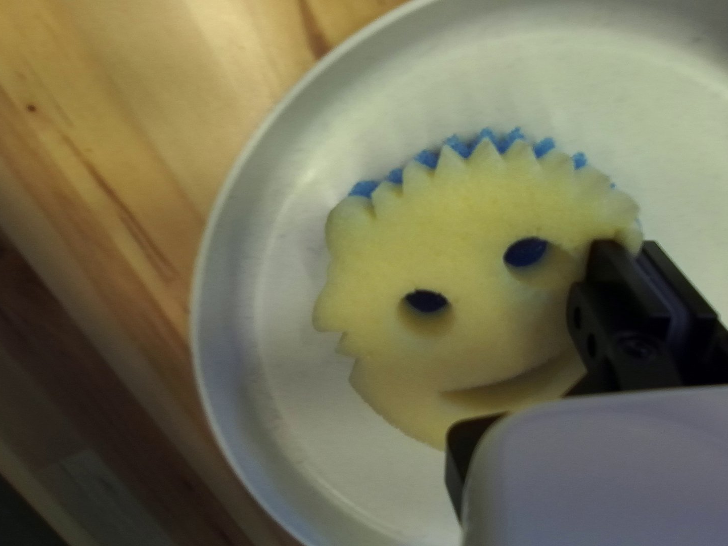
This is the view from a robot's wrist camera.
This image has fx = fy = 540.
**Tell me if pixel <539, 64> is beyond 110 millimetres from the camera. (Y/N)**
Y

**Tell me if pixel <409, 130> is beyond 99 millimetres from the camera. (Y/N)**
Y

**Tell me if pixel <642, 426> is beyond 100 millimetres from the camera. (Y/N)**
N

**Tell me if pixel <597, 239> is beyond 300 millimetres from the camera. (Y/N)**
N

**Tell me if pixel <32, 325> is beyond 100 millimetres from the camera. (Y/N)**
Y

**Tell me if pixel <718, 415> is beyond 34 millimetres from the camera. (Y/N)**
Y

